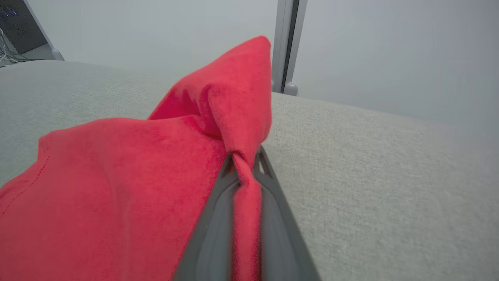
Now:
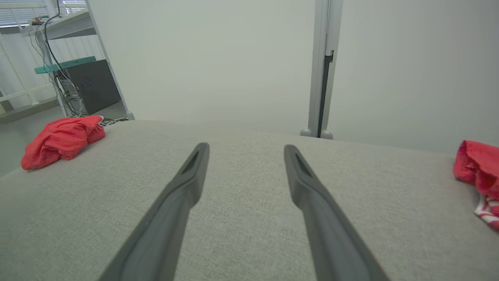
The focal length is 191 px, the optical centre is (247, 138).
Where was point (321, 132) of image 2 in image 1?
[285, 85]
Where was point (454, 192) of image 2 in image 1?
[431, 180]
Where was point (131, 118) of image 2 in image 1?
[58, 57]
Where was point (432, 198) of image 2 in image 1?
[403, 190]
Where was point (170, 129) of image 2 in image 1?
[73, 73]
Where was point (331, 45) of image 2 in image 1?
out of view
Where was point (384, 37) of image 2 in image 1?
out of view
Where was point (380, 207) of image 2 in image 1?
[329, 205]
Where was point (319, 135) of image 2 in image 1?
[282, 88]
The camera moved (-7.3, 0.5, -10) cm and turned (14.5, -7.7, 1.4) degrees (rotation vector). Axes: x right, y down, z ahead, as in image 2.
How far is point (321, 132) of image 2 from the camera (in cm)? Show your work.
In image 1: (285, 85)
Lens distortion: small
Corrected for the turn = (285, 85) rotated by (-14.5, 7.7, -1.4) degrees = (310, 133)
Disparity in x = 310 - 321 = -11 px
Pixels from centre = 310 - 247 = 63 px
Depth = (focal length * move right - pixels from centre * move ahead) / disparity = (191 * (-7.3) - 63 * (-10)) / (-11) = (-1394.3 - (-630)) / (-11) = -764.3 / (-11) = 69.5 cm
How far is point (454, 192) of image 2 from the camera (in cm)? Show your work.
In image 1: (431, 180)
Lens distortion: too large to triangulate
Estimated depth: about 23.6 cm
